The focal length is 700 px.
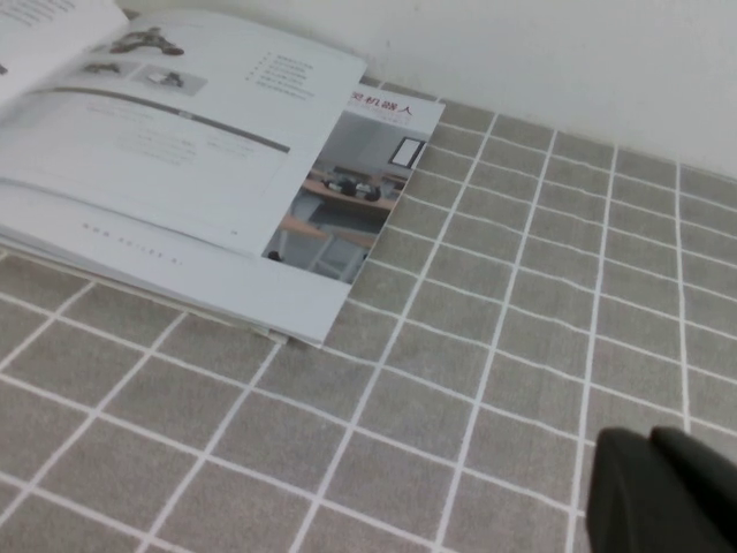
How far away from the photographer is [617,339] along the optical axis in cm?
37.8

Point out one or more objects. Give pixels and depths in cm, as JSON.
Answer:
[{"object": "book", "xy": [173, 173], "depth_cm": 39.1}, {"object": "page", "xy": [173, 127], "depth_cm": 42.5}]

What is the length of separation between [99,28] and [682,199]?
457 mm

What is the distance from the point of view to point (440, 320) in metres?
0.36

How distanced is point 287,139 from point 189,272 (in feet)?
0.47

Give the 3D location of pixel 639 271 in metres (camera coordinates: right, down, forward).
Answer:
(0.167, -0.013, 0.430)

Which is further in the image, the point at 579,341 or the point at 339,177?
the point at 339,177

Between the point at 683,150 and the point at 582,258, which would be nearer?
the point at 582,258

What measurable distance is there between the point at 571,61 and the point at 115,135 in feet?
1.08

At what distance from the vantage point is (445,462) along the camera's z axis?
29.7cm

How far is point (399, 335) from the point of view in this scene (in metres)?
0.35

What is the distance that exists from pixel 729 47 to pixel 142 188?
405 mm

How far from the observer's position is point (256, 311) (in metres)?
0.33

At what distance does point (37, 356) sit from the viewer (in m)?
0.30

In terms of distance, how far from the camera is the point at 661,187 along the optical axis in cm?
51.7

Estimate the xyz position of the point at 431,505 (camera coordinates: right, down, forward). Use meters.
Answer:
(0.026, 0.085, 0.280)

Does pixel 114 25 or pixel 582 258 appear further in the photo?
pixel 114 25

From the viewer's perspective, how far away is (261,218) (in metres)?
0.38
